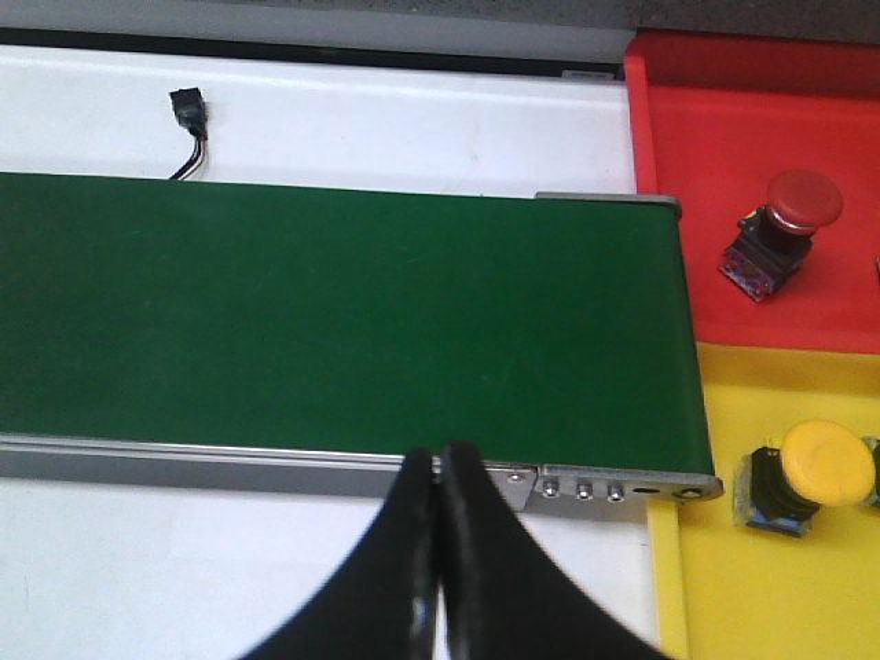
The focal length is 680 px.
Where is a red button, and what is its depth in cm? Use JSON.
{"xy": [805, 198], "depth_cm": 35.4}
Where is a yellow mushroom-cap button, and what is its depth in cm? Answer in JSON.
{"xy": [827, 461], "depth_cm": 28.7}
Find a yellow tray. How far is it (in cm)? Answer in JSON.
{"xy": [752, 594], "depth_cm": 33.0}
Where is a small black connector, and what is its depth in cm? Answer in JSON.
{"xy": [187, 103], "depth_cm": 47.9}
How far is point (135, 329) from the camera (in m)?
0.329
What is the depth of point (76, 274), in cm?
34.4
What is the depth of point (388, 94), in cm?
50.5
